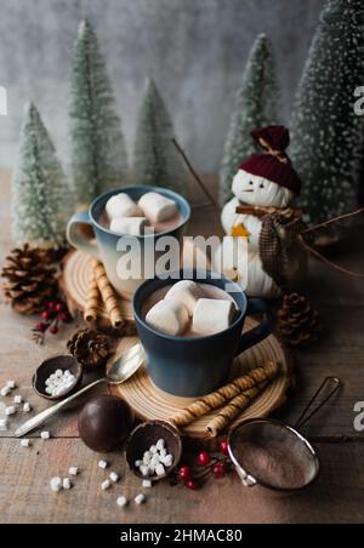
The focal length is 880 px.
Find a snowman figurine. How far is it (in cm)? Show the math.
Position in the image: (263, 220)
Edge pixels: (259, 296), (269, 126)
Size in the image = √((269 - 259)² + (296 - 126)²) = 170 px
Actual size ≈ 16.0 cm
Depth = focal length × actual size / size in the image = 880 × 16.0 / 170 = 82.8 cm
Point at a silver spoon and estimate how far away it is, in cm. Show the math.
Position in the image: (111, 378)
Edge pixels: (15, 435), (143, 353)
Size in the image = √((143 - 15)² + (435 - 353)²) = 152 px
Actual size ≈ 13.4 cm
Depth = focal length × actual size / size in the image = 880 × 13.4 / 152 = 77.6 cm
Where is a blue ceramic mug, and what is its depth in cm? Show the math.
Position in the image: (198, 352)
Edge pixels: (148, 367), (265, 302)
Size in the image = √((265 - 148)² + (367 - 302)²) = 134 px
Actual size ≈ 11.0 cm
Depth = focal length × actual size / size in the image = 880 × 11.0 / 134 = 72.2 cm
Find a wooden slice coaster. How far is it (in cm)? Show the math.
Position in the image: (172, 404)
Edge pixels: (115, 394), (290, 374)
Size in the image = √((290 - 115)² + (394 - 374)²) = 176 px
Actual size ≈ 15.0 cm
Depth = focal length × actual size / size in the image = 880 × 15.0 / 176 = 75.0 cm
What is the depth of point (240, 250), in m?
0.848
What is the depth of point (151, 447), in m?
0.712
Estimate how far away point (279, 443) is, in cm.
70.8
